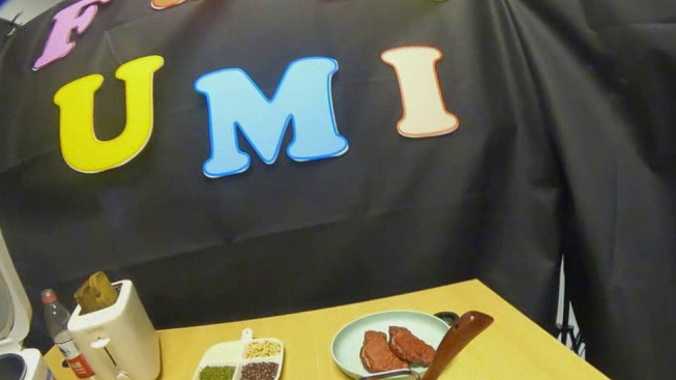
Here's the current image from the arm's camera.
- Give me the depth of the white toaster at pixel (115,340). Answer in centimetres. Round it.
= 39
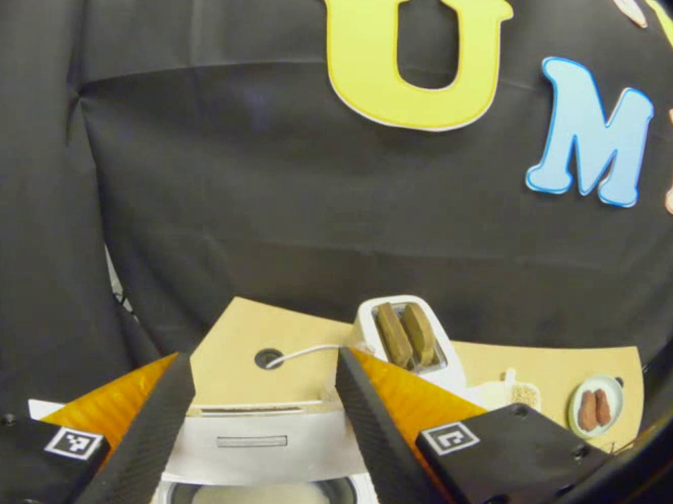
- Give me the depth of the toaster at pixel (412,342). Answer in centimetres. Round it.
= 49
